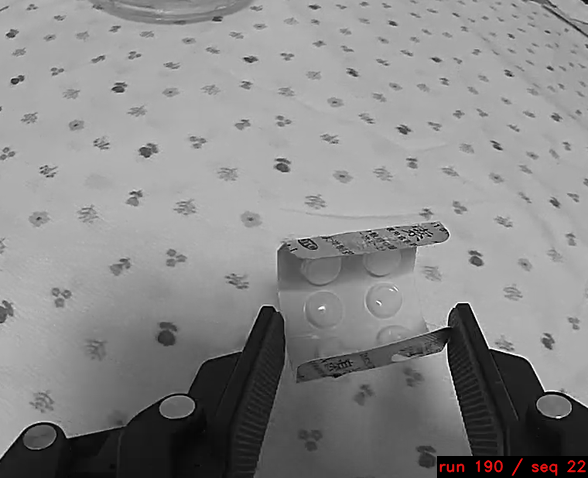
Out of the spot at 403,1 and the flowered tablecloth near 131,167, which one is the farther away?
spot at 403,1
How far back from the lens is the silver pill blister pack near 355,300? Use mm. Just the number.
134
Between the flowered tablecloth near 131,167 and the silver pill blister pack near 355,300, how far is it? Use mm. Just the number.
105
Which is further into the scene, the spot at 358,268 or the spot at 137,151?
spot at 137,151
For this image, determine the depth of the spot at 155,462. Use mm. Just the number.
67
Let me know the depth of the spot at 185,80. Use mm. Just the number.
219
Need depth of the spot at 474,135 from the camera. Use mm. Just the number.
241
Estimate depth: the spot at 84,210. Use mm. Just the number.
165
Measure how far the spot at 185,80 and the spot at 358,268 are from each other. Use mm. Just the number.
139
